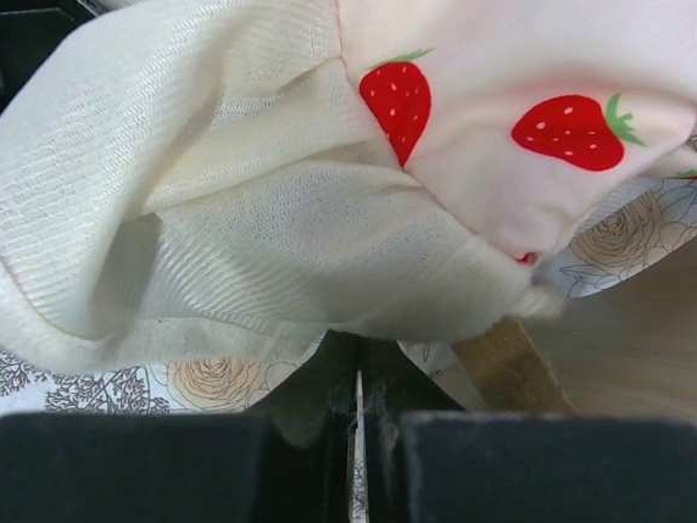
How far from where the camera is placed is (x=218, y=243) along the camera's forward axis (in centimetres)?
8.1

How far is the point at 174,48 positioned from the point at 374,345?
0.224ft

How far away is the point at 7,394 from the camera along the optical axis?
8.19 inches

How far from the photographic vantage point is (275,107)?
3.15 inches

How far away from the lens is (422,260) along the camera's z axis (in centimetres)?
7.6

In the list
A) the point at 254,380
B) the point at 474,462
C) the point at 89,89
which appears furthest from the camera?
the point at 254,380

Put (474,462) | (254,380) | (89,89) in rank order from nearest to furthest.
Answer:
(474,462) → (89,89) → (254,380)

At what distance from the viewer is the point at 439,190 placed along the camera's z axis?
0.271 feet

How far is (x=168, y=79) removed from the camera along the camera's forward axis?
0.229 ft

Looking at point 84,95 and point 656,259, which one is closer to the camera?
point 84,95

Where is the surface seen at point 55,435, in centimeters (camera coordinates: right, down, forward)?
(-1.8, 1.1, 3.3)

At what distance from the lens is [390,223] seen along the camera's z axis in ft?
0.255

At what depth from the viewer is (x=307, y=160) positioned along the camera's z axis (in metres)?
0.080

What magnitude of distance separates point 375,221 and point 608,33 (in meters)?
0.044

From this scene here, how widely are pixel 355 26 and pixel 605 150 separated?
4.4cm

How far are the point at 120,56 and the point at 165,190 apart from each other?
0.019m

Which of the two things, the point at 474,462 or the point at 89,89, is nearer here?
the point at 474,462

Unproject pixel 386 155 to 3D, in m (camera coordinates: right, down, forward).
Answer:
(0.006, -0.017, 0.085)

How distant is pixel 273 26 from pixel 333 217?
29mm

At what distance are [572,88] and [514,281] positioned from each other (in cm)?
3.1

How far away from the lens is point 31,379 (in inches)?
8.22

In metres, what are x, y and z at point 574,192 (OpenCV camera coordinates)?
(0.034, -0.010, 0.078)

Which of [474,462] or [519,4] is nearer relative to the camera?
[474,462]
